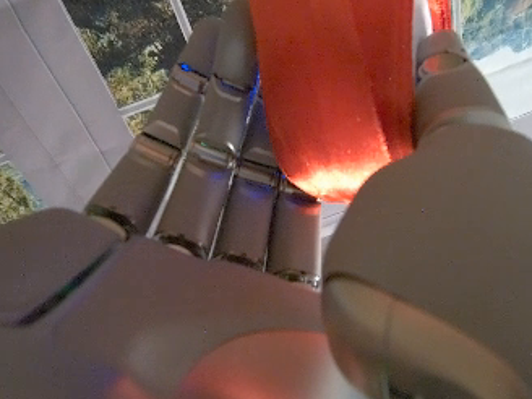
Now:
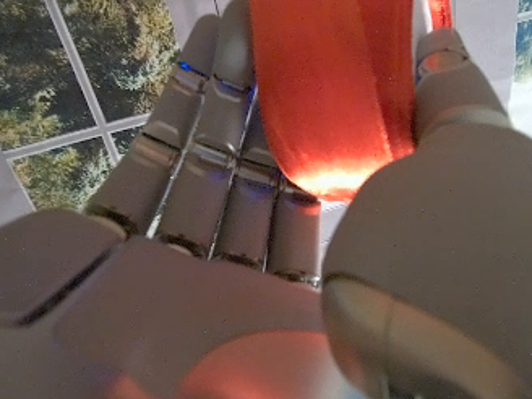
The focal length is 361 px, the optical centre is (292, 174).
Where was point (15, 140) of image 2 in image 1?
[128, 96]
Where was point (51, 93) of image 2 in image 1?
[158, 47]
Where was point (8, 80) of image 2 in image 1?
[120, 37]
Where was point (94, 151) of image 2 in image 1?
hidden
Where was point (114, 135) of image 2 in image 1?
hidden
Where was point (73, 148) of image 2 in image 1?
hidden
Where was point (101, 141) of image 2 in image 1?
hidden
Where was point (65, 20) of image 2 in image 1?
out of view
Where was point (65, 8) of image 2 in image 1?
out of view
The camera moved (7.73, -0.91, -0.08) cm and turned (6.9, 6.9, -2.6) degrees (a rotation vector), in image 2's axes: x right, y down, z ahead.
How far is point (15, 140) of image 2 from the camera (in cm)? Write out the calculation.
Same point in image 1: (128, 96)
Lens distortion: small, but non-square pixels can throw off triangulation
Estimated depth ≈ 43.4 cm
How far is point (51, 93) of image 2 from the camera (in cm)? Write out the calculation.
Same point in image 1: (158, 47)
Lens distortion: small, but non-square pixels can throw off triangulation
Estimated depth ≈ 42.5 cm
